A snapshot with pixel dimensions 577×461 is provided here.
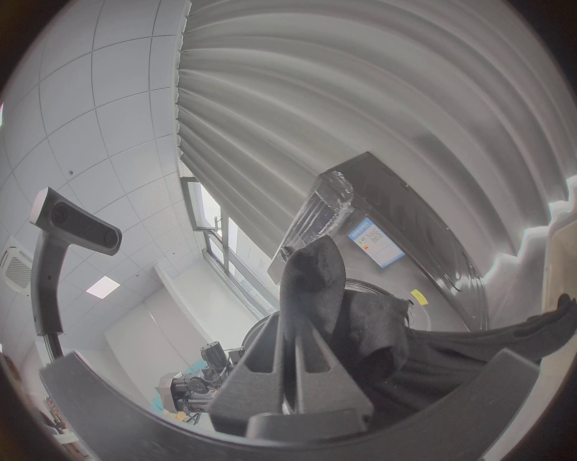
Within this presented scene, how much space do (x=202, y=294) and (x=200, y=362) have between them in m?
1.60

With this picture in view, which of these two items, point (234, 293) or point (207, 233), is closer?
point (207, 233)

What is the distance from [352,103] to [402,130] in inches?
9.28

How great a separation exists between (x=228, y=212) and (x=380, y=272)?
59.00 inches

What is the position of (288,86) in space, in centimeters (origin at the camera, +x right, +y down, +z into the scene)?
(-0.5, -71.0, 59.7)

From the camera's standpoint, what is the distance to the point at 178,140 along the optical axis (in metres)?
1.60

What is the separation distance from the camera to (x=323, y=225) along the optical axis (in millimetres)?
355

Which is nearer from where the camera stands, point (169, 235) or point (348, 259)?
point (348, 259)

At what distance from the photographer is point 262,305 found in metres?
3.48

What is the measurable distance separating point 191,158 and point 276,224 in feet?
4.50

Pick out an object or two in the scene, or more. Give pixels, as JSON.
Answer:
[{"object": "black garment", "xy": [361, 335]}]

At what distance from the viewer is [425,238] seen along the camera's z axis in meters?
0.31

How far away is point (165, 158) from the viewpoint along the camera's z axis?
1.64 m

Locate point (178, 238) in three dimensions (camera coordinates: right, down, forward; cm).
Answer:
(-224.5, 17.4, 275.4)

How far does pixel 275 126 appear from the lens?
77.3 centimetres

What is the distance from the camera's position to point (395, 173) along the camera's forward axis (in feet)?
1.68

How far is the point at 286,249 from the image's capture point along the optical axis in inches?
19.93

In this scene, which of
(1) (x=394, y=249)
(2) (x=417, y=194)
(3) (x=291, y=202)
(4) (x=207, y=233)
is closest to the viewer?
(1) (x=394, y=249)
